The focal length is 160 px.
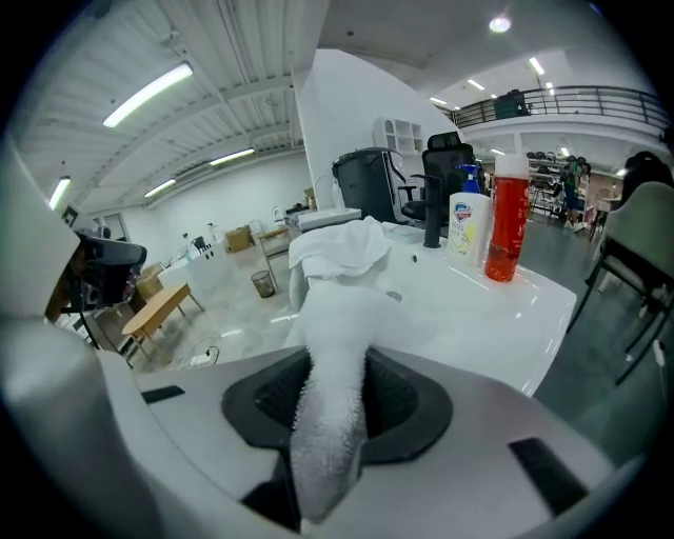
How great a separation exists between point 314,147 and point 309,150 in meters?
0.068

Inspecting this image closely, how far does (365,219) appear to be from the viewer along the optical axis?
0.648 meters

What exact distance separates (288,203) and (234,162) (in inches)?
85.89

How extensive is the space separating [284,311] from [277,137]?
4.578 m

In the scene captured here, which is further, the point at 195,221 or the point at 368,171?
the point at 195,221

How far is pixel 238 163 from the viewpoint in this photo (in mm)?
3870

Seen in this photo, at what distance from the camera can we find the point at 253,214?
15.672 ft

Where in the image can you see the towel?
(334, 346)

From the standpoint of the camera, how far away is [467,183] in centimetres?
24.1

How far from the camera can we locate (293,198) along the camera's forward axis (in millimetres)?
4969

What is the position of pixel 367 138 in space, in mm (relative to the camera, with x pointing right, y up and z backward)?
(490, 2298, -2330)

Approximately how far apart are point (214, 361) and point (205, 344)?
0.318 m

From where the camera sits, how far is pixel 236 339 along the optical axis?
4.013ft

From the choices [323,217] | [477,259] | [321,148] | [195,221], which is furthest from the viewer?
[195,221]

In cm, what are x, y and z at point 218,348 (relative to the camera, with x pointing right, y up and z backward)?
(-108.4, -72.8, -112.9)

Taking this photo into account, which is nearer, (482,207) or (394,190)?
(482,207)

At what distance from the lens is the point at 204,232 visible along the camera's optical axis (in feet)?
14.581

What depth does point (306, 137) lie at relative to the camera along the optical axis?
1518 millimetres
